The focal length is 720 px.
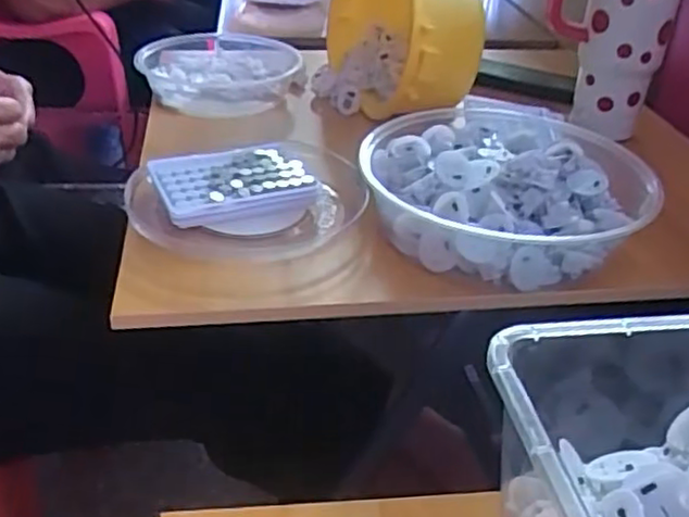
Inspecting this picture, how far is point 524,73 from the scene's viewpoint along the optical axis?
105.2 centimetres

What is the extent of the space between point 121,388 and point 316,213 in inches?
10.00

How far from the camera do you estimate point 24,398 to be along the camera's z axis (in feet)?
2.222

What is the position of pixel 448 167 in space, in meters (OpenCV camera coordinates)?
(0.087, -0.076, 0.604)

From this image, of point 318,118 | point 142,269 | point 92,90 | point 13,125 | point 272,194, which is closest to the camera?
point 142,269

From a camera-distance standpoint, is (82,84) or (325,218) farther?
(82,84)

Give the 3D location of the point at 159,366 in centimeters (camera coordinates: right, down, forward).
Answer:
(-17.5, 10.2, 68.3)

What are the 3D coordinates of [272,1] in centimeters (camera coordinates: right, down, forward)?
(-16.1, -57.2, 160.8)

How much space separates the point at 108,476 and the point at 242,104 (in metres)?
0.562

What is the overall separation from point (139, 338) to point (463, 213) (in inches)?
12.62

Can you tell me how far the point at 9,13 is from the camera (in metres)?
1.494

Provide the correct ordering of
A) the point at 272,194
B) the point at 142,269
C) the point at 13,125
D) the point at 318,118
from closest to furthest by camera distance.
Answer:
the point at 142,269 < the point at 272,194 < the point at 13,125 < the point at 318,118

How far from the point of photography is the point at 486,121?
72.2cm

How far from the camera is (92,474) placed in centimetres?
102.6

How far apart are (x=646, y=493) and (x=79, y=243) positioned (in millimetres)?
687

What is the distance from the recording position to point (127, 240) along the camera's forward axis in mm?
567

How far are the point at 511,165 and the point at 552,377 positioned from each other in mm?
274

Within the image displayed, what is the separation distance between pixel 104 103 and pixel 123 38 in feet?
0.476

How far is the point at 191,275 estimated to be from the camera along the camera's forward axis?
0.541 meters

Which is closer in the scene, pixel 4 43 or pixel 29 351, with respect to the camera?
pixel 29 351

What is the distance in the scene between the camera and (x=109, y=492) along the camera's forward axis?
1.025m

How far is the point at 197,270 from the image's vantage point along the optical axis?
544mm
